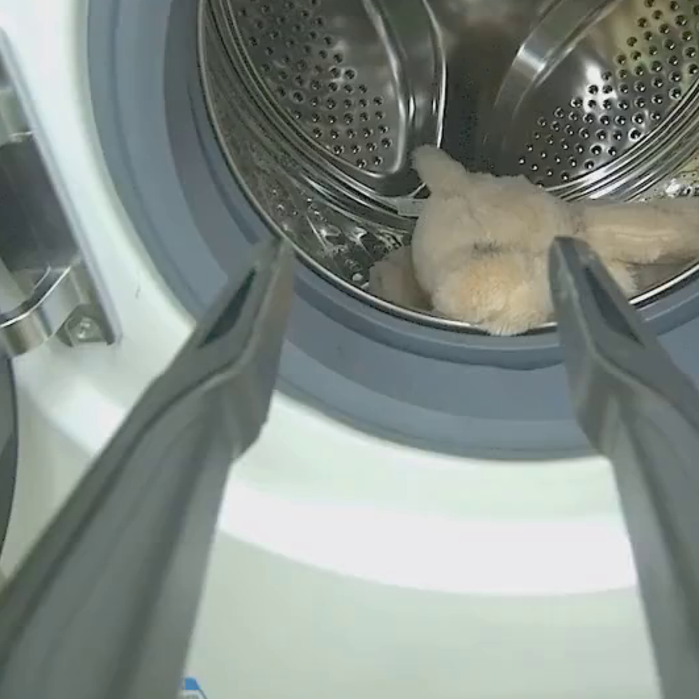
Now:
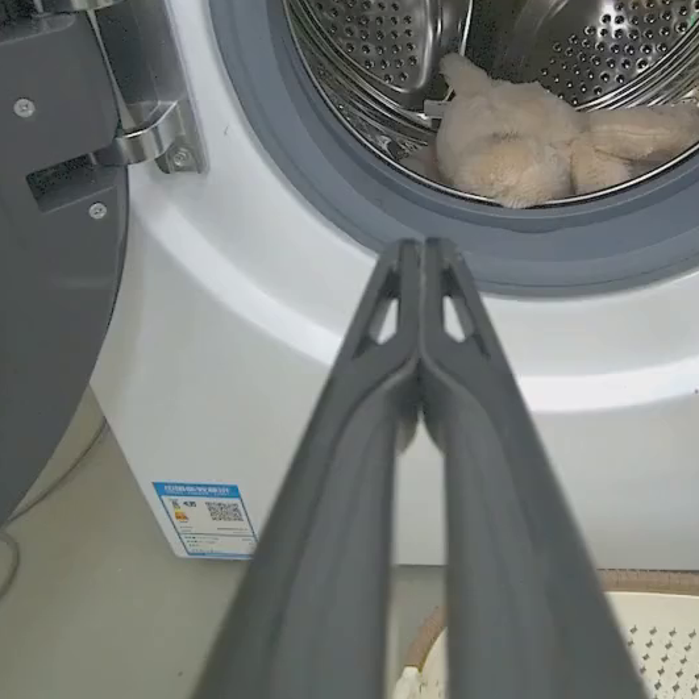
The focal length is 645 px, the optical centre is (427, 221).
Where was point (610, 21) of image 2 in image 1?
[597, 91]
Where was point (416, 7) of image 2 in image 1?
[387, 85]
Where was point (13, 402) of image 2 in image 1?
out of view
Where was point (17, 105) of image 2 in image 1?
out of view
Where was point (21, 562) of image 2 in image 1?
out of view
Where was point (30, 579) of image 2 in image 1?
out of view
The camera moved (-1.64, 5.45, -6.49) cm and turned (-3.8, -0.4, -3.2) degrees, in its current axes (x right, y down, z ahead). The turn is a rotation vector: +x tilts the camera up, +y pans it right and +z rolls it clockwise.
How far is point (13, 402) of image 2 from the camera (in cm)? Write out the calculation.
Same point in image 1: out of view, so can't triangulate
Estimated depth ≈ 30.6 cm
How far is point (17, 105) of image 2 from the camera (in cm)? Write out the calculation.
Same point in image 1: out of view, so can't triangulate
Estimated depth ≈ 26.0 cm
